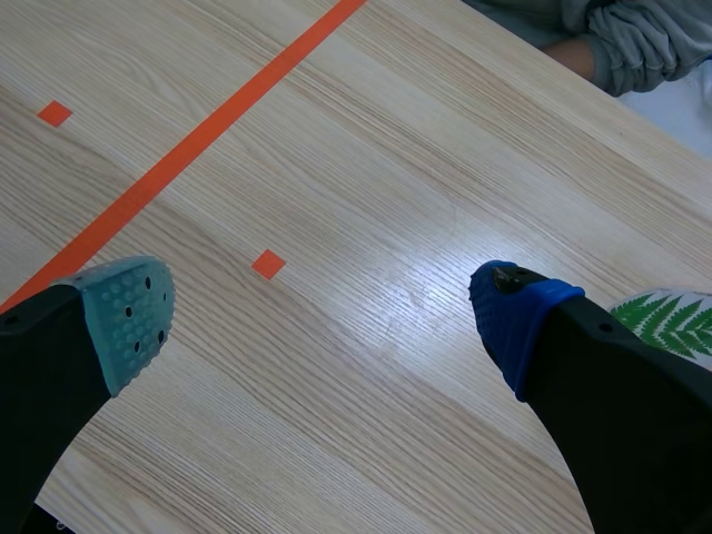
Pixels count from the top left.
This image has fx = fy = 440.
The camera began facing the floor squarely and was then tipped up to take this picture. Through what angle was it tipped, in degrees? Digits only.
23
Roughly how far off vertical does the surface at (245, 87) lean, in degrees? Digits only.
90
